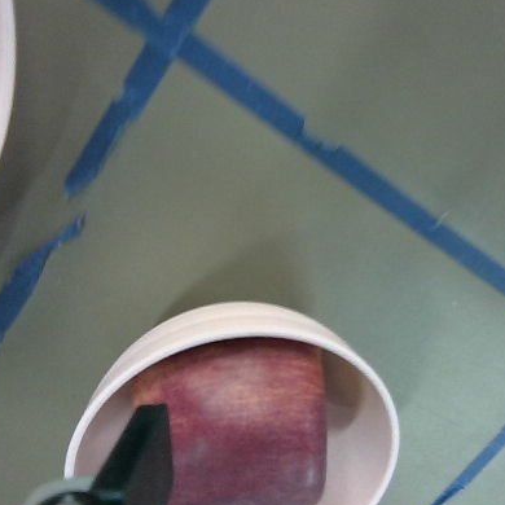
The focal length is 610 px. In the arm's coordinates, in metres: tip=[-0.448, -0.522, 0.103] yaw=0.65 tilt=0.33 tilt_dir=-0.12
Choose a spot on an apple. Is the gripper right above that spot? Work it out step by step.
Apple: at (242, 396)
Spot straight below the gripper: (312, 334)
Error right in the image ~ -0.025 m
Error up in the image ~ -0.013 m
Image right, in the arm's axes = (cos(yaw), sin(yaw)) = (cos(0.65), sin(0.65)) = (0.796, 0.605)
Image up, in the arm's axes = (-sin(yaw), cos(yaw)) = (-0.605, 0.796)
Move = error right * image right + error up * image up = -0.025 * (0.796, 0.605) + (-0.013) * (-0.605, 0.796) = (-0.012, -0.025) m
New position = tip + move = (-0.448, -0.522) + (-0.012, -0.025) = (-0.460, -0.547) m
Length of the move = sqrt((-0.012)**2 + (-0.025)**2) = 0.028 m
Lined up (within 0.02 m)? 0.028 >= 0.02, so no
